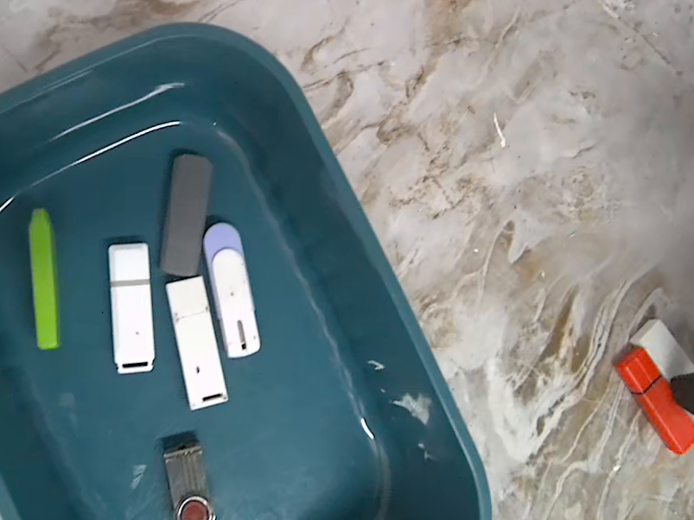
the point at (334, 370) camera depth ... 29 centimetres
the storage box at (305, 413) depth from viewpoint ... 28 centimetres
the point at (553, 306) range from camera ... 34 centimetres
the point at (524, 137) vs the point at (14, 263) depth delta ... 11 centimetres
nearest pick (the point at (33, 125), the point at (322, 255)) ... The point at (33, 125)
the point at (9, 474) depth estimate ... 19 centimetres
